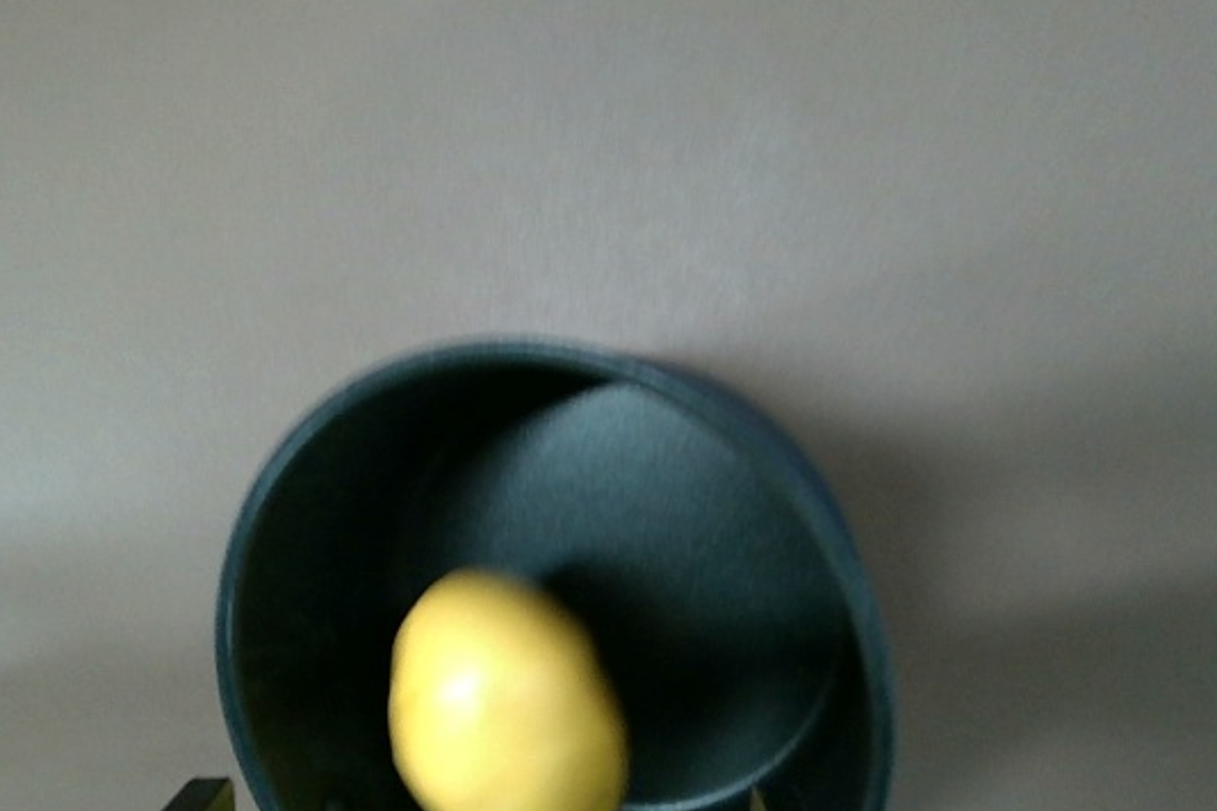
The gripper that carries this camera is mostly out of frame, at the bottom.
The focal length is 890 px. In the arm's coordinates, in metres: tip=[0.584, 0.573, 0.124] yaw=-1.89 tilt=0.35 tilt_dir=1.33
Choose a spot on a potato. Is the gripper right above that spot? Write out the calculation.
Potato: pixel (511, 718)
Going straight down, the gripper lands at: (657, 617)
Error right in the image ~ -0.026 m
Error up in the image ~ -0.013 m
Image right, in the arm's axes = (cos(yaw), sin(yaw)) = (cos(-1.89), sin(-1.89)) = (-0.314, -0.949)
Image up, in the arm's axes = (-sin(yaw), cos(yaw)) = (0.949, -0.314)
Move = error right * image right + error up * image up = -0.026 * (-0.314, -0.949) + (-0.013) * (0.949, -0.314) = (-0.004, 0.029) m
Target = tip + move = (0.584, 0.573) + (-0.004, 0.029) = (0.580, 0.602) m
Distance to move = sqrt((-0.004)**2 + 0.029**2) = 0.029 m
Lined up (within 0.02 m)? 0.029 >= 0.02, so no
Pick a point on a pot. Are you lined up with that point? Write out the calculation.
Pot: pixel (256, 595)
Going straight down, the gripper lands at: (657, 617)
Error right in the image ~ -0.104 m
Error up in the image ~ 0.015 m
Image right, in the arm's axes = (cos(yaw), sin(yaw)) = (cos(-1.89), sin(-1.89)) = (-0.314, -0.949)
Image up, in the arm's axes = (-sin(yaw), cos(yaw)) = (0.949, -0.314)
Move = error right * image right + error up * image up = -0.104 * (-0.314, -0.949) + 0.015 * (0.949, -0.314) = (0.047, 0.094) m
Target = tip + move = (0.584, 0.573) + (0.047, 0.094) = (0.631, 0.667) m
Distance to move = sqrt(0.047**2 + 0.094**2) = 0.105 m
Lined up (within 0.02 m)? 0.105 >= 0.02, so no
